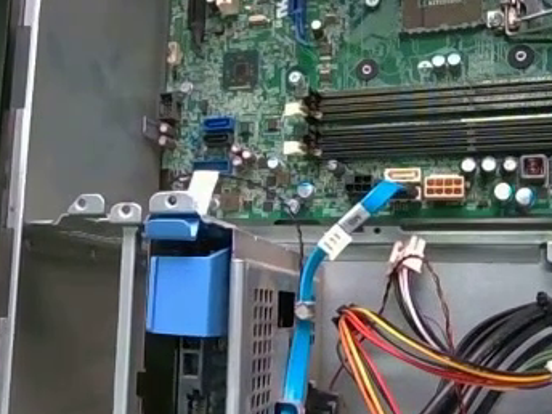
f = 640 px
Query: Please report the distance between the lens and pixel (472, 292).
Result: 323 mm.
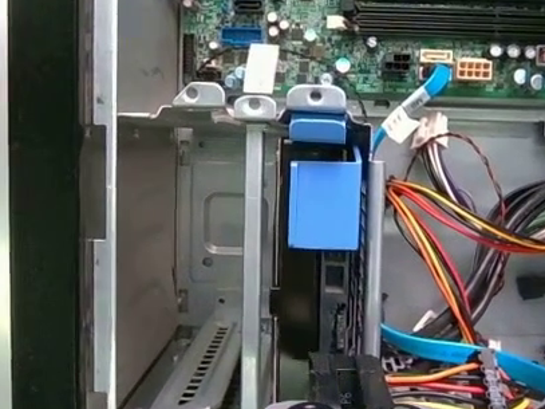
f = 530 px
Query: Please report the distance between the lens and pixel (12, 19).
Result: 140 mm.
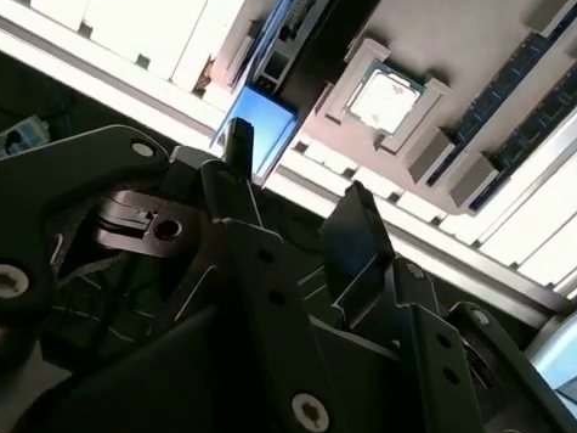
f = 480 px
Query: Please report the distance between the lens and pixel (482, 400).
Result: 106 mm.
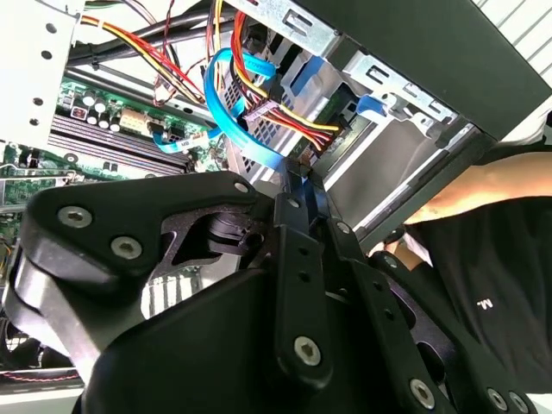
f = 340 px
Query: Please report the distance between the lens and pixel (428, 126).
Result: 198 mm.
